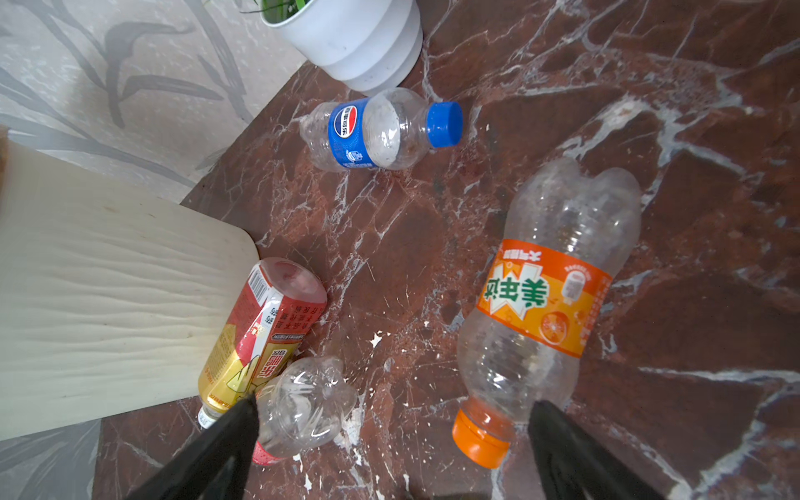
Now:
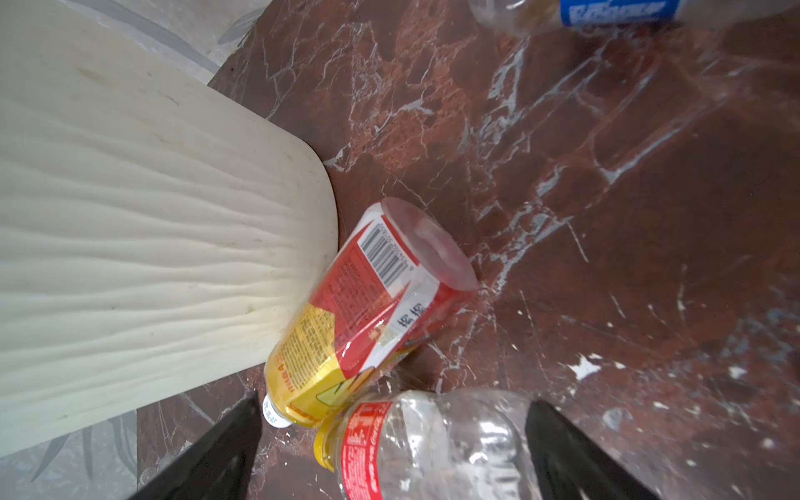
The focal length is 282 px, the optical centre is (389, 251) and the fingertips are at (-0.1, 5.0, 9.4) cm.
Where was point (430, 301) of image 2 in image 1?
[279, 306]
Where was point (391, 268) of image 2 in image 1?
[260, 291]
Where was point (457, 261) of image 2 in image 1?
[312, 289]
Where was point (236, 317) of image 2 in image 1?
[180, 339]
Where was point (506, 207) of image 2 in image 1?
[342, 257]
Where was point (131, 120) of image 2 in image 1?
[128, 228]
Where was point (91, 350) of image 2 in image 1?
[89, 348]
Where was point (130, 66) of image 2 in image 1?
[132, 202]
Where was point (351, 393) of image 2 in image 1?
[250, 380]
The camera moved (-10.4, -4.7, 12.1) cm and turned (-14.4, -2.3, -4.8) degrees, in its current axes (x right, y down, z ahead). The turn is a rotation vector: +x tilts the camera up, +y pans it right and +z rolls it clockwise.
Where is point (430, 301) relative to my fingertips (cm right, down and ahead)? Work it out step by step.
Same point in image 1: (279, 306)
Lens distortion: small
Without the rotation = (279, 306) rotated by (14.4, 2.3, 4.8) degrees = (292, 226)
Shift in x = 292 - 430 = -138 px
Pixels from centre = 292 - 389 = -97 px
Depth = (focal length · move right - pixels from centre · move ahead) / shift = (282 · (-10.4) - (-97) · 12.1) / (-138) = (-2932.8 - (-1173.7)) / (-138) = -1759.1 / (-138) = 12.7 cm
Right of the camera ≈ 1.9 cm
Down from the camera ≈ 2.1 cm
From the fingertips = (right, down, depth) - fingertips = (1.9, 2.1, 12.7) - (-0.1, 5.0, 9.4) = (2.0, -2.9, 3.3) cm
Would closing now pinch that exact spot? no
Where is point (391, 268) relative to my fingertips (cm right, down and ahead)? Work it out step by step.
Same point in image 1: (260, 291)
Lens distortion: small
Without the rotation = (260, 291) rotated by (14.4, 2.3, 4.8) degrees = (273, 209)
Shift in x = 273 - 391 = -118 px
Pixels from centre = 273 - 389 = -116 px
Depth = (focal length · move right - pixels from centre · move ahead) / shift = (282 · (-10.4) - (-116) · 12.1) / (-118) = (-2932.8 - (-1403.6)) / (-118) = -1529.2 / (-118) = 13.0 cm
Right of the camera = (x - centre x) · depth / focal length = (391 - 389) · 13.0 / 282 = 0.1 cm
Down from the camera = (y - centre y) · depth / focal length = (268 - 251) · 13.0 / 282 = 0.8 cm
From the fingertips = (right, down, depth) - fingertips = (0.1, 0.8, 13.0) - (-0.1, 5.0, 9.4) = (0.2, -4.2, 3.6) cm
Would closing now pinch that exact spot? no
